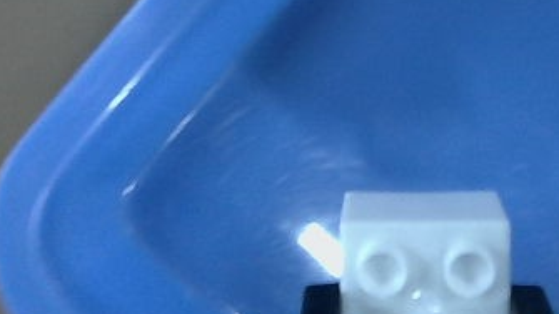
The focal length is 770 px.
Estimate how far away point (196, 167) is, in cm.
20.8
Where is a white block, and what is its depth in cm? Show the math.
Location: (428, 256)
Endpoints: (341, 287), (509, 287)
Size in pixels = 509 - 341 = 168 px
True size ≈ 3.2 cm
Distance = focal length · true size / size in pixels = 770 · 3.2 / 168 = 14.7 cm
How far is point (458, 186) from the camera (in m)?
0.206
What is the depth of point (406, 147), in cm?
20.6
